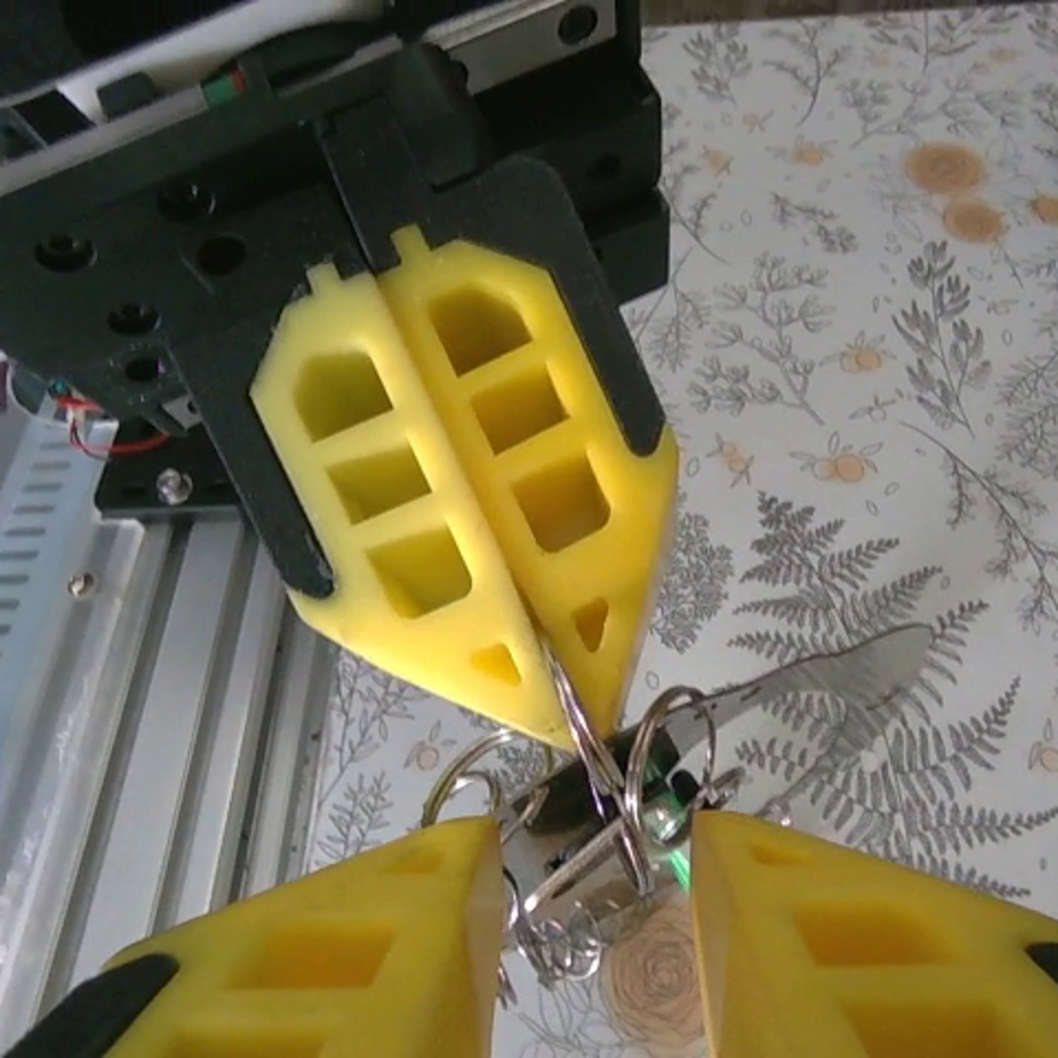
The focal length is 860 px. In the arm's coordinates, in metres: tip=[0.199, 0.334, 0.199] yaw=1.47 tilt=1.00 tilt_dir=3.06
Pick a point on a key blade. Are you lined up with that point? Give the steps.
Key blade: pixel (867, 673)
Spot straight below the gripper: (616, 990)
Offset right in the picture ≈ 0.089 m
Offset up in the picture ≈ 0.093 m
Picture right, in the arm's axes = (cos(yaw), sin(yaw)) = (cos(1.47), sin(1.47)) = (0.101, 0.995)
Picture up, in the arm's axes = (-sin(yaw), cos(yaw)) = (-0.995, 0.101)
Move = offset right × picture right + offset up × picture up = 0.089 × (0.101, 0.995) + 0.093 × (-0.995, 0.101) = (-0.084, 0.098) m
New position = tip + move = (0.199, 0.334) + (-0.084, 0.098) = (0.115, 0.432) m
Length of the move = √((-0.084)² + 0.098²) = 0.129 m
Lined up (within 0.02 m)? 0.129 ≥ 0.02, so no
